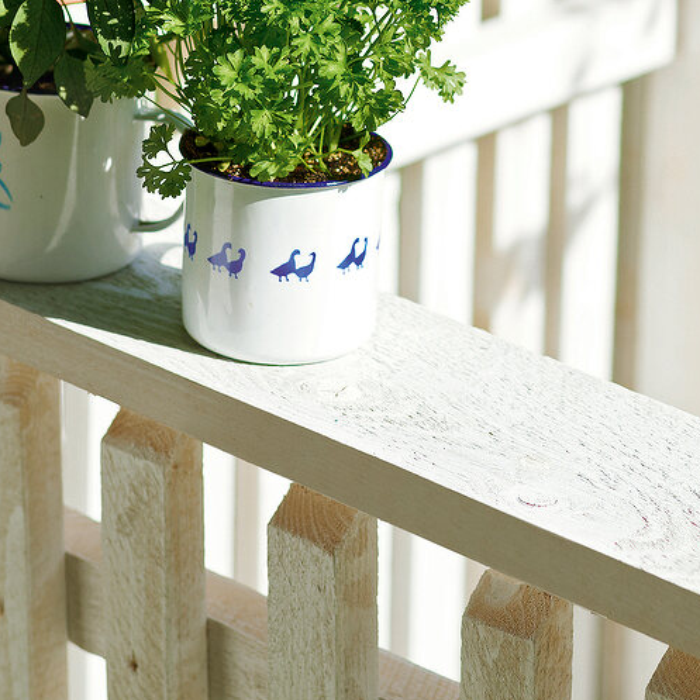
| the enamel mug with blue bird motif at pixel (280, 265) breadth (metres) | 0.09 |
